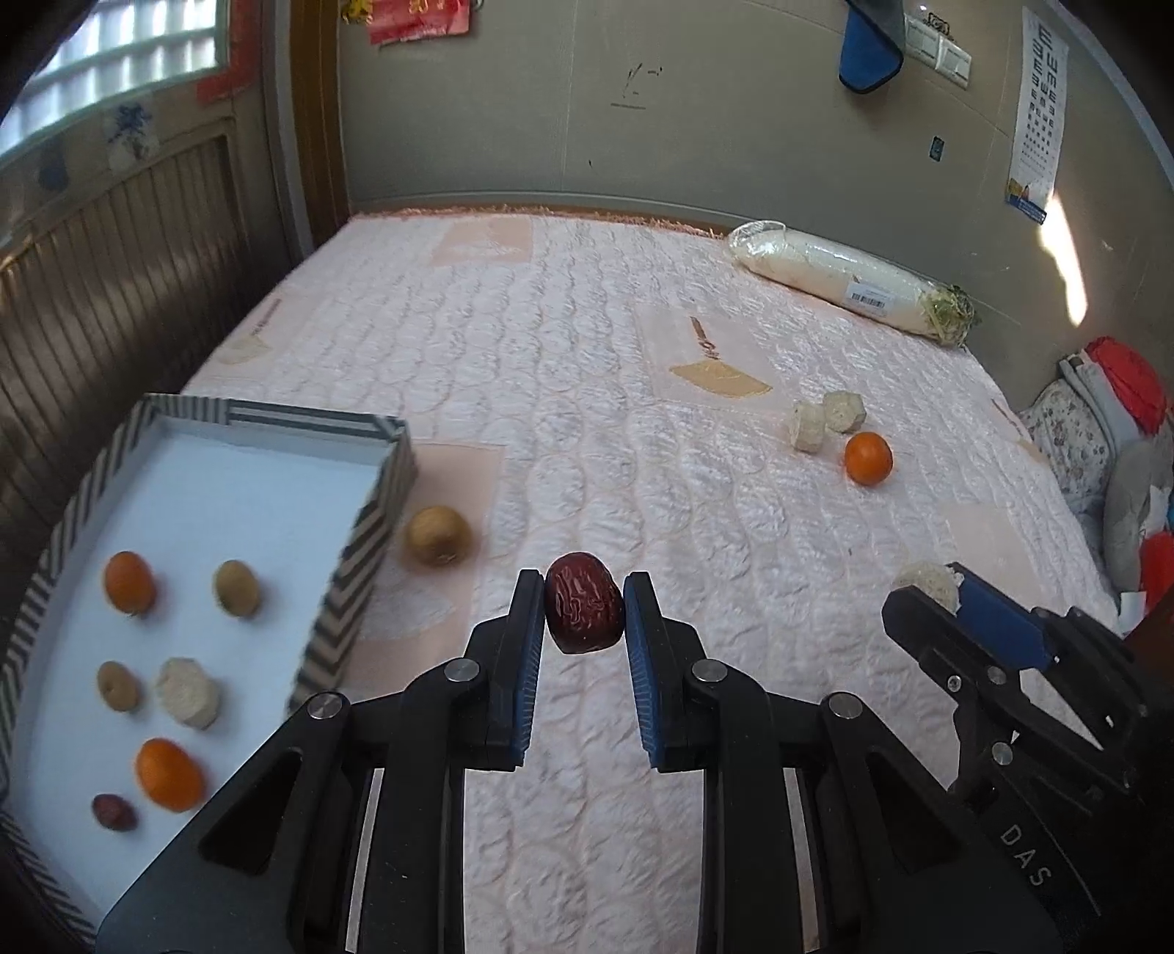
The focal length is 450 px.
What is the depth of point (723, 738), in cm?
6.2
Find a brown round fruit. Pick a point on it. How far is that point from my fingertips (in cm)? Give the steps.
Where the fingertips would meet: pixel (580, 597), depth: about 13.1 cm
Brown round fruit: pixel (438, 531), depth: about 18.0 cm
Ahead = object depth - fingertip depth = 18.0 - 13.1 = 4.9 cm
Right of the fingertips: about -5.9 cm
Down from the fingertips: about -1.3 cm
Straight-line distance = sqrt(ahead^2 + right^2 + down^2) = sqrt(4.9^2 + (-5.9)^2 + (-1.3)^2) = 7.8 cm
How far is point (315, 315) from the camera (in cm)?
32.6
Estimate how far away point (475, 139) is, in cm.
54.4
